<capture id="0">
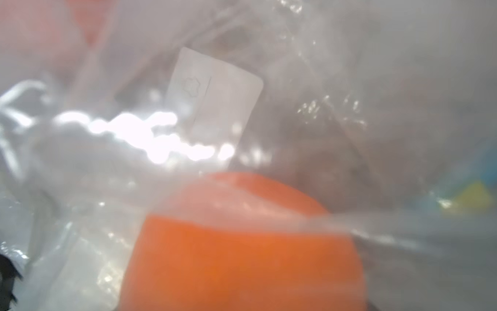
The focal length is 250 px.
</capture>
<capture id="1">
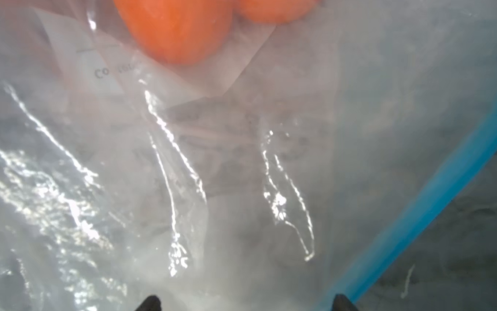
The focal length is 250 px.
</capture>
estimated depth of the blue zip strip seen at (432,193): 14 cm
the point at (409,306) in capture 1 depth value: 13 cm
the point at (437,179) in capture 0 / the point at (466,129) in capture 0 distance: 2 cm
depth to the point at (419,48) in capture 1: 16 cm
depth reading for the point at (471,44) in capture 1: 15 cm
